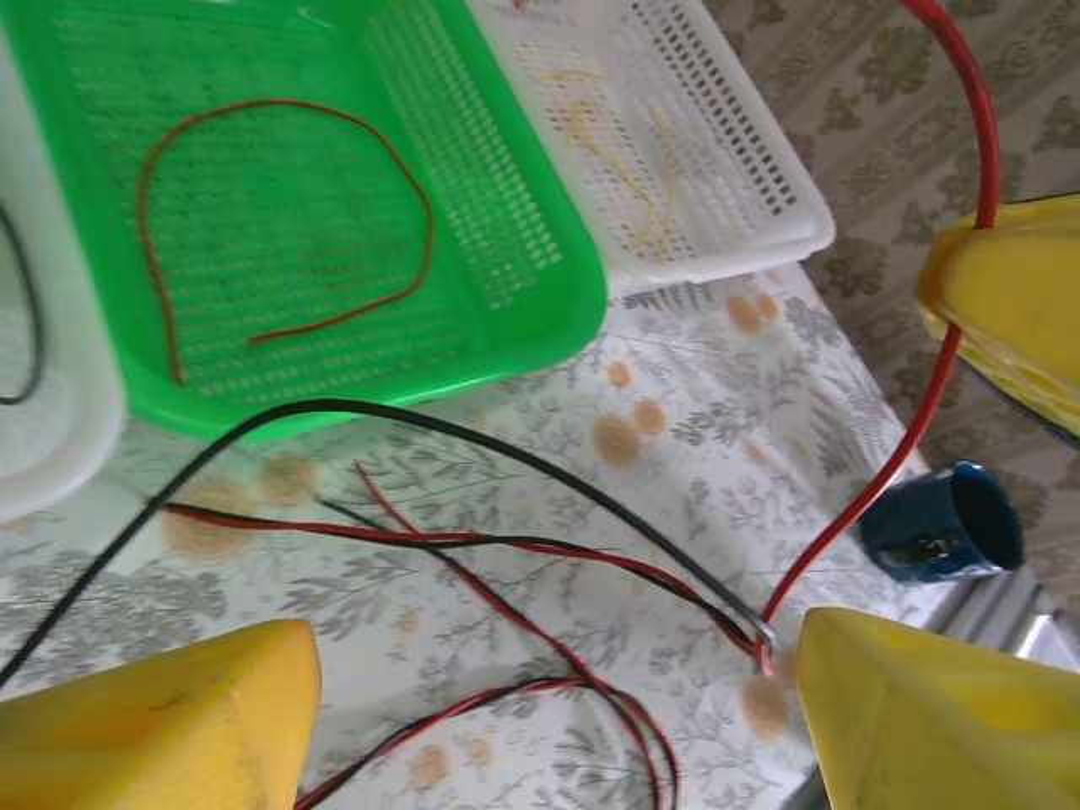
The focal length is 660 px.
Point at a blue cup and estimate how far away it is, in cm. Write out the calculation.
Position in the image: (939, 527)
Edges: (872, 557), (1011, 506)
Apparent span = sqrt((1011 - 872)^2 + (557 - 506)^2) = 148 px
Actual span: about 11.7 cm
Distance = focal length * actual span / apparent span = 660 * 11.7 / 148 = 52.2 cm
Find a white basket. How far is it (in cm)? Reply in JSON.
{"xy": [684, 176], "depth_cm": 60.2}
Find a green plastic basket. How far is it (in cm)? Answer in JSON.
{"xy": [287, 220], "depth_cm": 40.4}
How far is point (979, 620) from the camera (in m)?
0.59
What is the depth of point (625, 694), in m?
0.38
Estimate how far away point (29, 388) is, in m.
0.26
